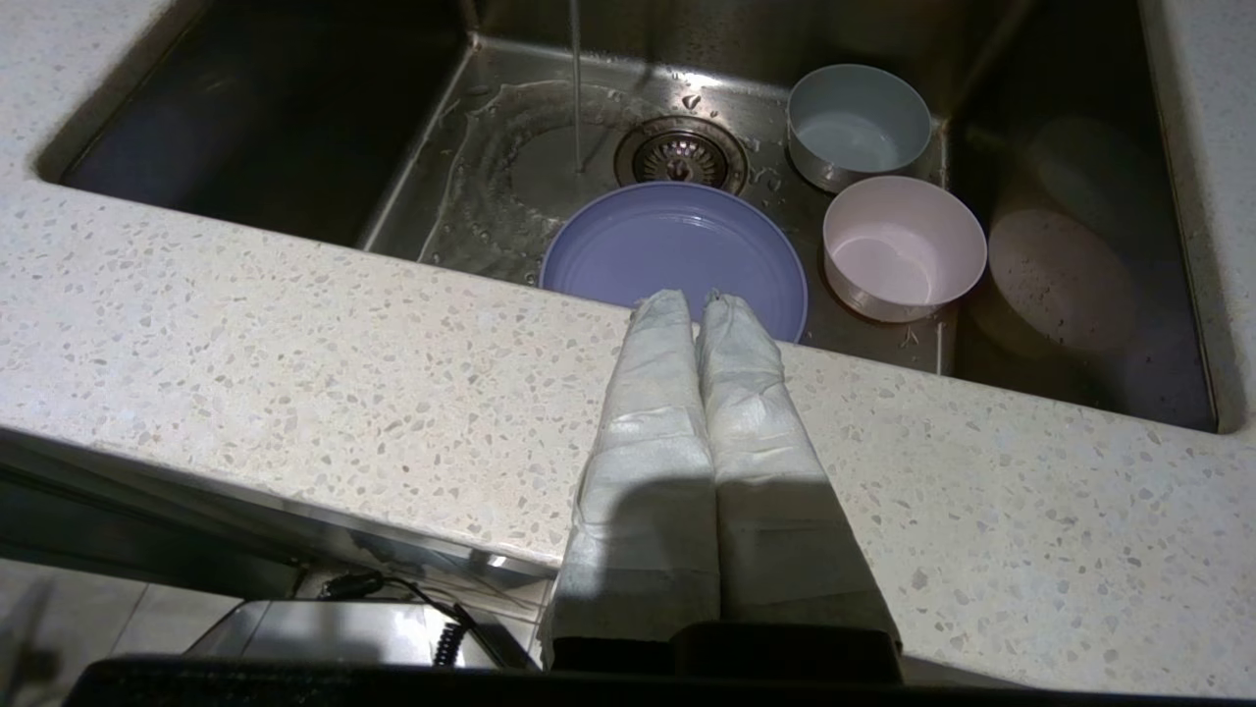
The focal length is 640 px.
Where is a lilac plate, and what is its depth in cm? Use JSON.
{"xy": [664, 234], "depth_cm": 51.5}
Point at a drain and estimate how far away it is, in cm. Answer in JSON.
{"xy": [678, 148], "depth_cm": 57.0}
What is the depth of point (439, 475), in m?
0.212
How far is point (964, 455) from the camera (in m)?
0.218
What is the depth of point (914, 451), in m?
0.219
